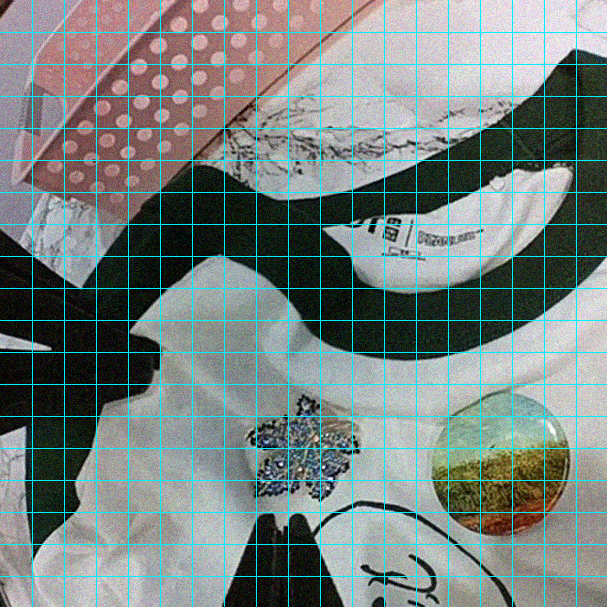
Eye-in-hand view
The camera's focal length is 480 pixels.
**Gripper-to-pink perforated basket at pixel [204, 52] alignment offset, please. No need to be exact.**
4 centimetres to the left, then 10 centimetres up.

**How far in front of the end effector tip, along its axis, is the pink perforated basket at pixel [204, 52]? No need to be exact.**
~20 centimetres.

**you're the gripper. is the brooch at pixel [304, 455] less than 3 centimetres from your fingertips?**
No.

